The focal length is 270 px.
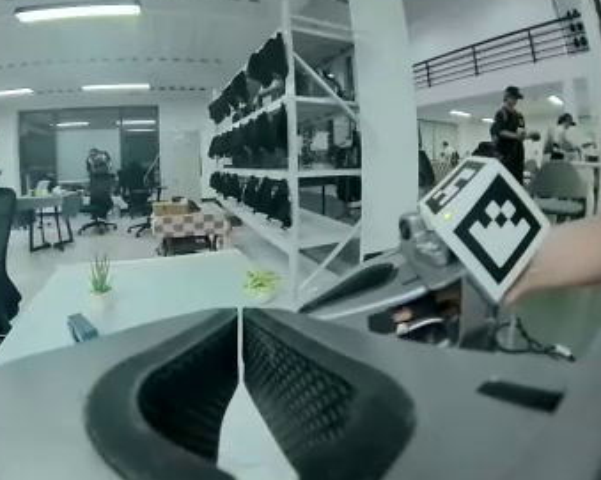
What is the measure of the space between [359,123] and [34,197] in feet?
11.953

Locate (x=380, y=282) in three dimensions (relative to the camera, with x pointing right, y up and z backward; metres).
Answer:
(0.066, -0.036, -0.232)

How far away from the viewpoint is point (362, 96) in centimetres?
144.6

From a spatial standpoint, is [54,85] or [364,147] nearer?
[364,147]

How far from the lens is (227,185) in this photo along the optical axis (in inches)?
97.51

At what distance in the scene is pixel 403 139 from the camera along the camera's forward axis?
1.439 m

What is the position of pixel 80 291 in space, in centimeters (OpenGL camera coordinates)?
(-56.5, -17.0, -57.2)

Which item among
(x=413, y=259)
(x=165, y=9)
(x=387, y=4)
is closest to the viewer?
(x=413, y=259)

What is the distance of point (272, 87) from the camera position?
1676mm

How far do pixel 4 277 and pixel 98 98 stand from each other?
4.545 meters

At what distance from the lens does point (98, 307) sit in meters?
0.511

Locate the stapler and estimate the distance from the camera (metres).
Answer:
(78, 328), 0.370 metres

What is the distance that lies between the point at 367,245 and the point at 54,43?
4.518m

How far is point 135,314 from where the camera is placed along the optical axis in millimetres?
534

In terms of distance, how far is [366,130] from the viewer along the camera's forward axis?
149.4 cm

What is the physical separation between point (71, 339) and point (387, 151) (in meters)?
1.570

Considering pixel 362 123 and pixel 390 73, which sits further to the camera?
pixel 362 123

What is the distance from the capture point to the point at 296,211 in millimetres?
1474
